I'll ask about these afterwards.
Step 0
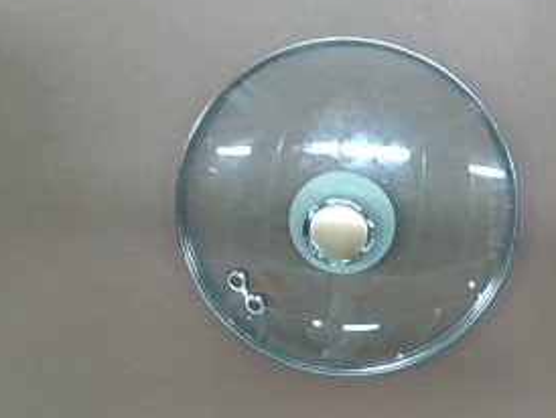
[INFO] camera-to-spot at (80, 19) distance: 56.1 cm.
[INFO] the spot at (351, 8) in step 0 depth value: 53.2 cm.
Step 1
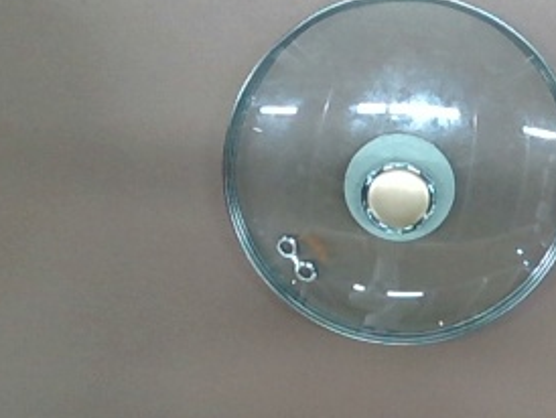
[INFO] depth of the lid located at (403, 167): 47.6 cm.
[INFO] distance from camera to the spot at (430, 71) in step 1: 50.8 cm.
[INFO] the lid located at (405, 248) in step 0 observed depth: 55.4 cm.
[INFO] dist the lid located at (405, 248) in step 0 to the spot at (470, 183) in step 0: 6.5 cm.
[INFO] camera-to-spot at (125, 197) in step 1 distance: 56.3 cm.
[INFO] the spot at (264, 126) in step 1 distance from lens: 53.5 cm.
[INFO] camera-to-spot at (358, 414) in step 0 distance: 58.0 cm.
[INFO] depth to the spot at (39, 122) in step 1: 56.0 cm.
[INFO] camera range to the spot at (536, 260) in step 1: 52.5 cm.
